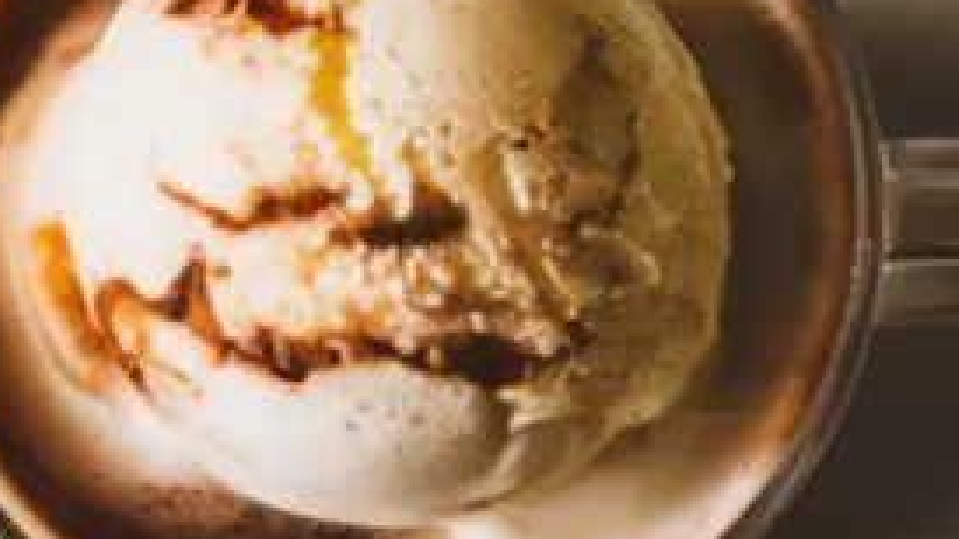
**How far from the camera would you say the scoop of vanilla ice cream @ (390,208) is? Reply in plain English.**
Along the camera's viewing axis, the scoop of vanilla ice cream @ (390,208) is 32.7 cm out.

